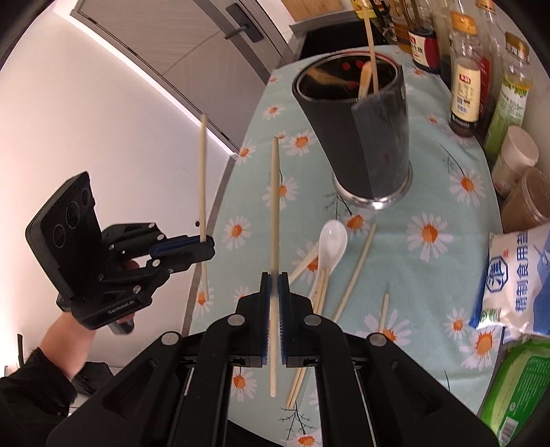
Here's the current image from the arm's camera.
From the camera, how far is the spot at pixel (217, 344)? Along the camera's viewing axis, the spot at pixel (217, 344) is 6.5 cm out.
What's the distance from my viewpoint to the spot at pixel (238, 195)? Seen from the camera, the spot at pixel (238, 195) lies at a depth of 39.3 cm.
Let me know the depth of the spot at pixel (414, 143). The estimated depth of the spot at pixel (414, 143) from the camera is 25.1 cm.
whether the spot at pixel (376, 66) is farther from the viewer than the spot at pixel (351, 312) nope
